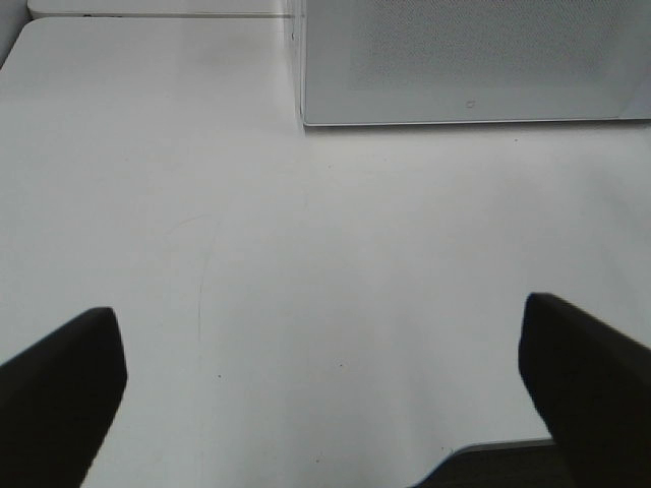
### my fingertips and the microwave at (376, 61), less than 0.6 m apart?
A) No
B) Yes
B)

